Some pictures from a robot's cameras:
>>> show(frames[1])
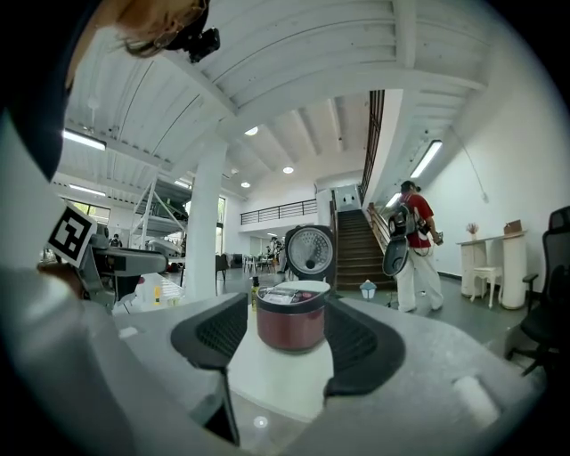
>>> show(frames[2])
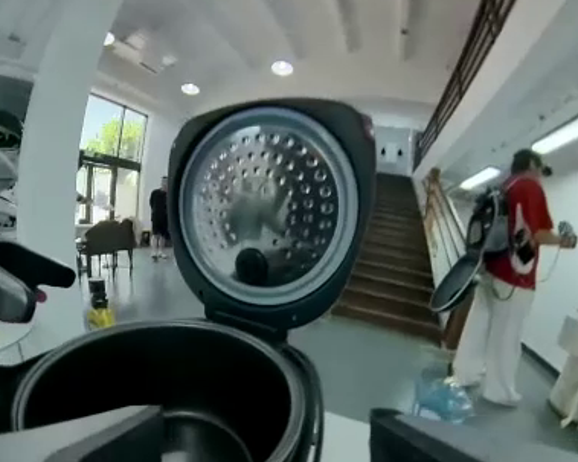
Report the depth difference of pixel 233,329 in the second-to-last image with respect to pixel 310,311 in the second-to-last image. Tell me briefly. Estimated -0.245 meters.
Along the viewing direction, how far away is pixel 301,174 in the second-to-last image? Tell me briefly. About 6.734 meters from the camera.
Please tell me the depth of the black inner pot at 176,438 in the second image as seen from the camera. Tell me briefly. About 0.145 meters from the camera.
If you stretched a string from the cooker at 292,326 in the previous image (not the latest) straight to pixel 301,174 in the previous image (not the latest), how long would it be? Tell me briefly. Close to 7.202 meters.
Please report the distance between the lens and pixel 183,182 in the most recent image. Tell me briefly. About 0.302 meters.
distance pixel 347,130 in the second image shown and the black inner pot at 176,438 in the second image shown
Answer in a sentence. My estimate is 0.346 meters.
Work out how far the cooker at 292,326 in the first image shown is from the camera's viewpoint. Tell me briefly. 0.306 meters or so.
